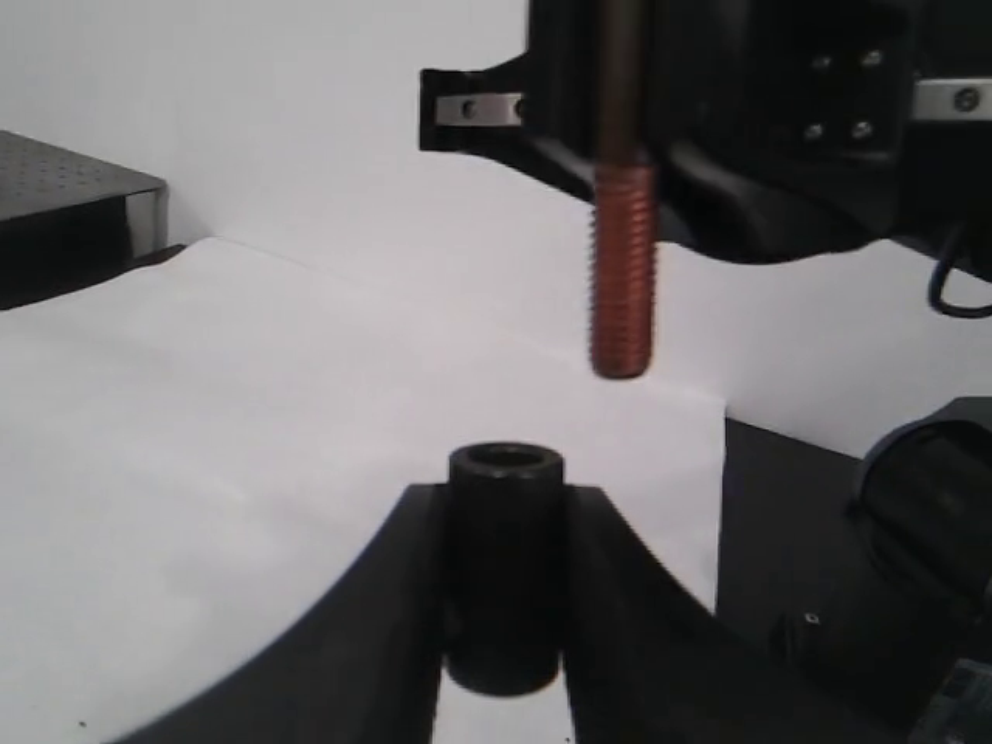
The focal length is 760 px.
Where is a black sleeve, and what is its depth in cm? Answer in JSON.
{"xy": [504, 589], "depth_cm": 10.5}
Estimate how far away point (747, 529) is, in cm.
57.8
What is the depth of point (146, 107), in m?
0.776
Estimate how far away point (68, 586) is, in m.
0.401
